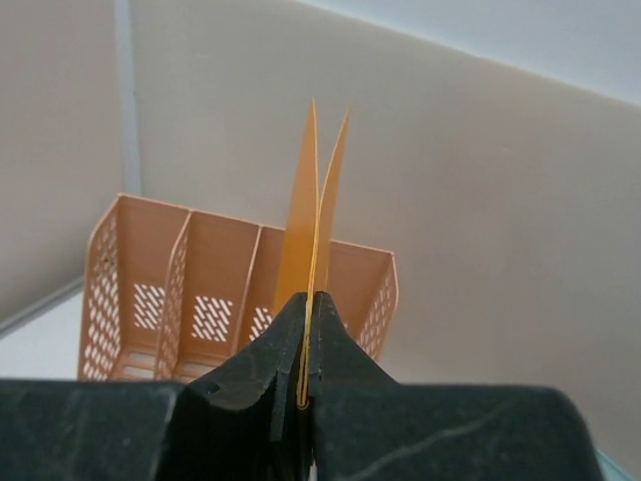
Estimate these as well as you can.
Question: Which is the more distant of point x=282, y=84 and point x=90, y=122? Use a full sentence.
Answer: Between point x=282, y=84 and point x=90, y=122, the object deeper in the scene is point x=90, y=122.

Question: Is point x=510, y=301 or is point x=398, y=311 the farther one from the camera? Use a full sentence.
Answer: Of point x=510, y=301 and point x=398, y=311, the more remote from the camera is point x=398, y=311.

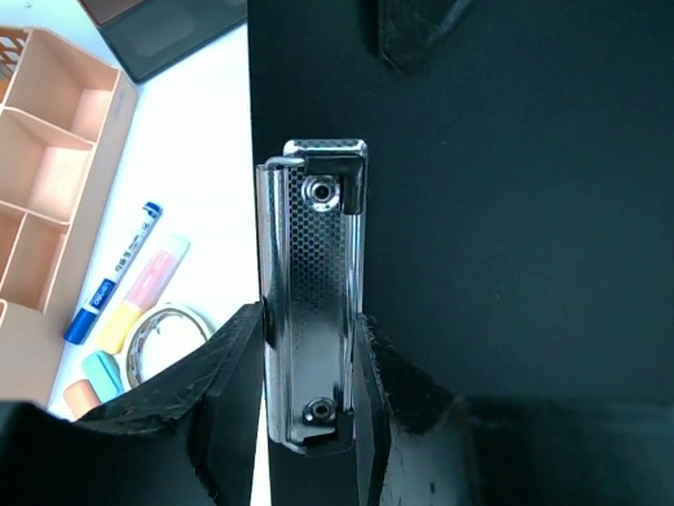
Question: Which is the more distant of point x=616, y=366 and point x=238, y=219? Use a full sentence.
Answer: Between point x=616, y=366 and point x=238, y=219, the object deeper in the scene is point x=238, y=219.

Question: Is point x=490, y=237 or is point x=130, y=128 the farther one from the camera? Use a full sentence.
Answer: Of point x=490, y=237 and point x=130, y=128, the more remote from the camera is point x=130, y=128.

